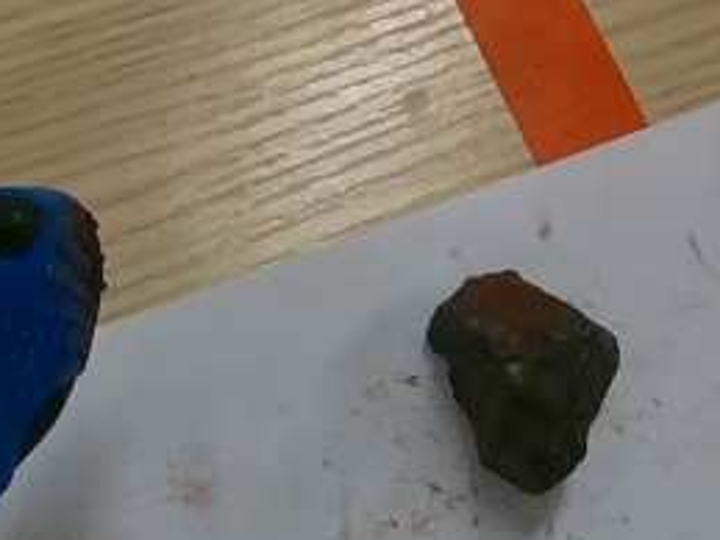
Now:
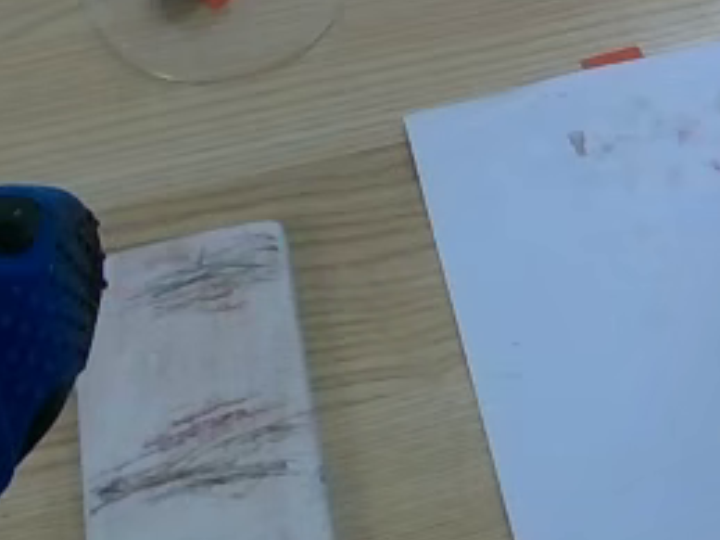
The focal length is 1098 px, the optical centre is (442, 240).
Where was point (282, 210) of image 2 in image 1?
out of view
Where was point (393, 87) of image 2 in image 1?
out of view
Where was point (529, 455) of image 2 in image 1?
out of view
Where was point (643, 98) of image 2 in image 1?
out of view
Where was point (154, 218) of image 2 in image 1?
out of view
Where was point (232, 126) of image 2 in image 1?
out of view
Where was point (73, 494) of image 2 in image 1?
out of view
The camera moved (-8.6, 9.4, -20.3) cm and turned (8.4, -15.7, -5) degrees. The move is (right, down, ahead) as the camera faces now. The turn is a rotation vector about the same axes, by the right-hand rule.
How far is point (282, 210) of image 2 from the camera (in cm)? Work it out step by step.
In image 1: out of view, so can't triangulate
Depth by eye ≈ 33.7 cm
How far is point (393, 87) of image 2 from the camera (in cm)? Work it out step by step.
In image 1: out of view, so can't triangulate
Depth by eye ≈ 35.6 cm
